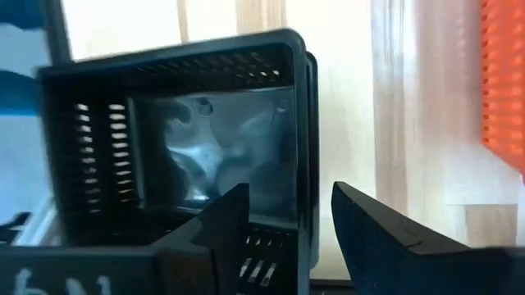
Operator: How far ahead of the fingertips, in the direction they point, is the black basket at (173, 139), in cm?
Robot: 10.5 centimeters
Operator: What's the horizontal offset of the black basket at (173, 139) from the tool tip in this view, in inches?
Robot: 3.3 inches to the left
